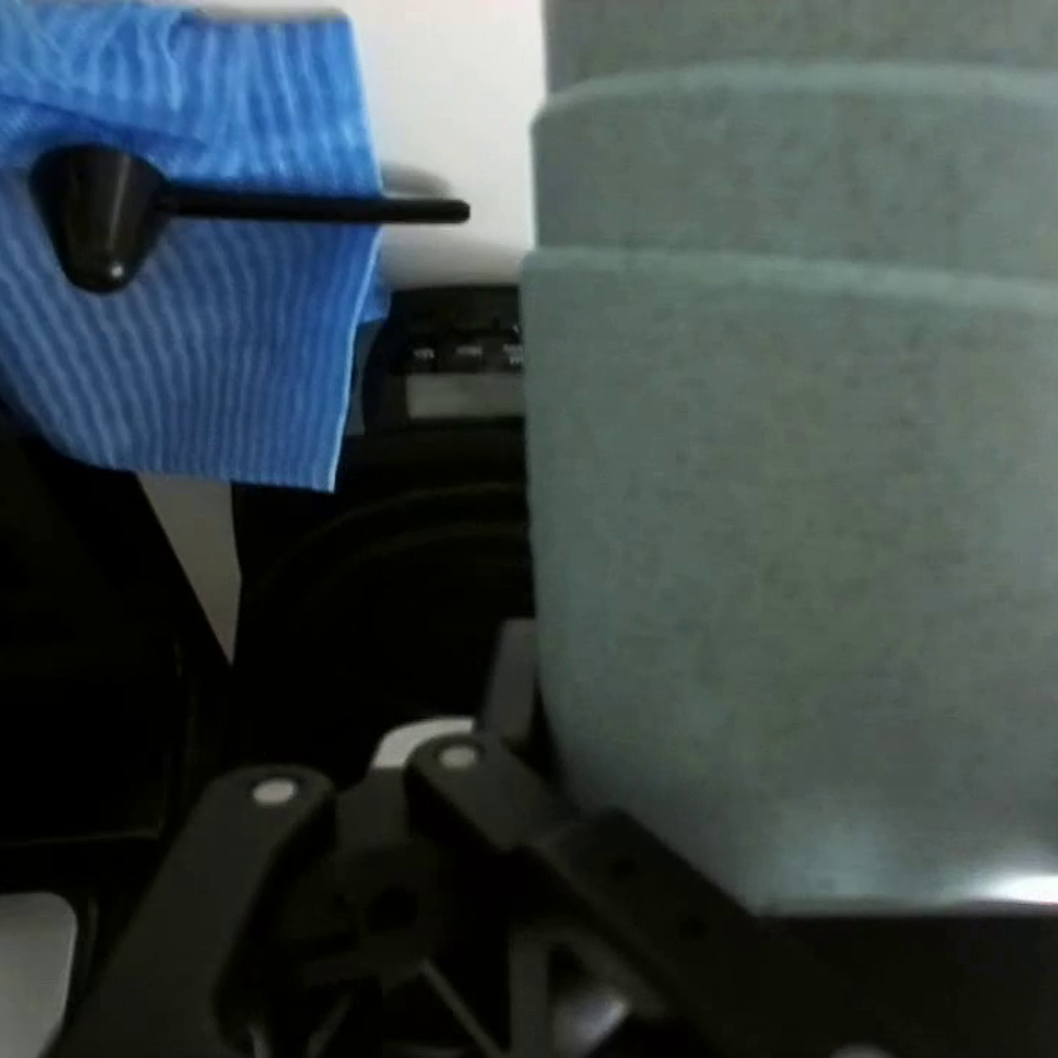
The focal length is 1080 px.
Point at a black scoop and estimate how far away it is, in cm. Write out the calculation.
Position in the image: (102, 221)
Edge pixels: (41, 219), (468, 219)
Apparent size = 468 - 41 = 427 px
Physical size ≈ 11.1 cm
Depth = focal length × physical size / apparent size = 1080 × 11.1 / 427 = 28.1 cm
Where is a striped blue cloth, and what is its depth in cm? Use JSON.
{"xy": [138, 369], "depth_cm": 32.4}
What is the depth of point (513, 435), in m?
0.324
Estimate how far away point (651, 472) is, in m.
0.105
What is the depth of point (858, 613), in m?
0.102
